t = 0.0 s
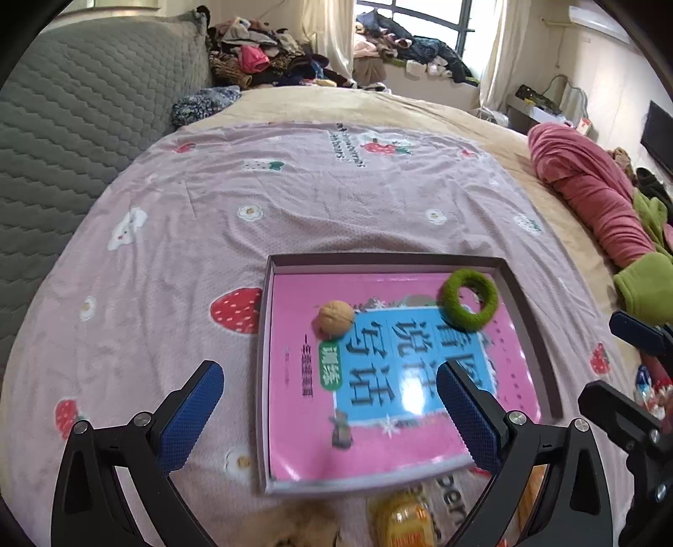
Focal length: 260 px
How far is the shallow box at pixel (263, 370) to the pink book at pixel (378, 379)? 10.4 cm
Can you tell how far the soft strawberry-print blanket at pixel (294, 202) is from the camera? 35.9 cm
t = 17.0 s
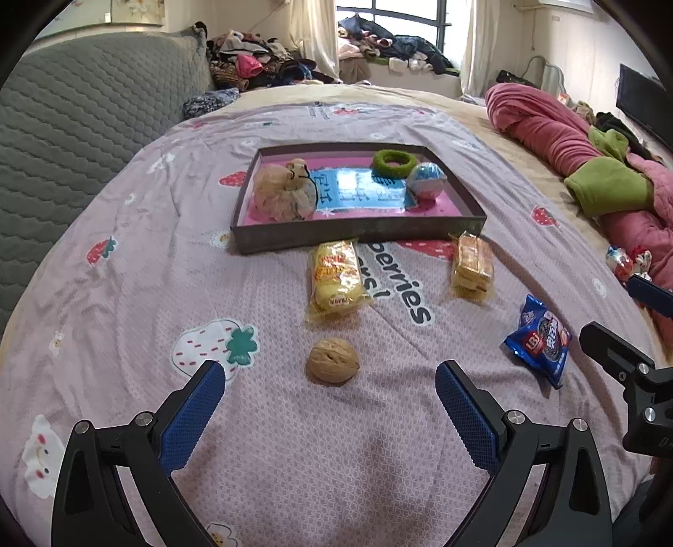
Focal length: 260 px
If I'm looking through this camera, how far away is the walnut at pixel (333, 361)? 17.2 cm
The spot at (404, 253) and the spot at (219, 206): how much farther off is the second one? 5.9 cm
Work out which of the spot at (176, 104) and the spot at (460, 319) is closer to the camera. The spot at (460, 319)
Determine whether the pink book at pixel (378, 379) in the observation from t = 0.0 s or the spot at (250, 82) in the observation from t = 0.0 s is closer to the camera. The pink book at pixel (378, 379) in the observation from t = 0.0 s
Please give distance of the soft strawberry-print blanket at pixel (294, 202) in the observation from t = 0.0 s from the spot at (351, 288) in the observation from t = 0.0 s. 16.2 cm
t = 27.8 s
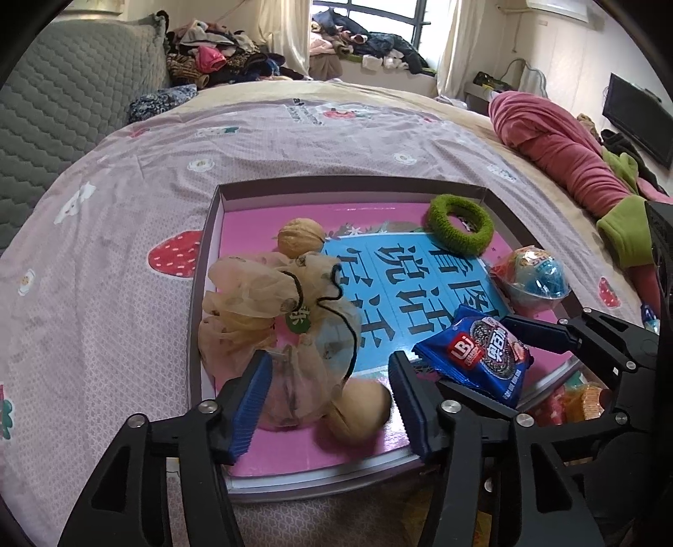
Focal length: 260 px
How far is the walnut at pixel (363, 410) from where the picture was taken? 11.0 cm
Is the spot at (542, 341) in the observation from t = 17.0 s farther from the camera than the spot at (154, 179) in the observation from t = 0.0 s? No
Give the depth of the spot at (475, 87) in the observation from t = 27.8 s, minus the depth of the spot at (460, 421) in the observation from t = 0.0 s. 182.3 cm
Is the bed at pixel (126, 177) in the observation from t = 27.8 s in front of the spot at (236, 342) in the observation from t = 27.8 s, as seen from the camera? No
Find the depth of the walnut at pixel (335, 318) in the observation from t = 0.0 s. 23.5 cm
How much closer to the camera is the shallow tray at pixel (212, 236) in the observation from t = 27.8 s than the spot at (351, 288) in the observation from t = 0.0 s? 10.8 cm
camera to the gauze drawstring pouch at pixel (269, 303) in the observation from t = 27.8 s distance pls 11.9 cm
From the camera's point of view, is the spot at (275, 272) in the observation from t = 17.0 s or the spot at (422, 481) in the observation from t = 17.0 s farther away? The spot at (275, 272) in the observation from t = 17.0 s
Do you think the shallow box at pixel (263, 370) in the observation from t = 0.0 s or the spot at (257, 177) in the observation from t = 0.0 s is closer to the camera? The shallow box at pixel (263, 370) in the observation from t = 0.0 s
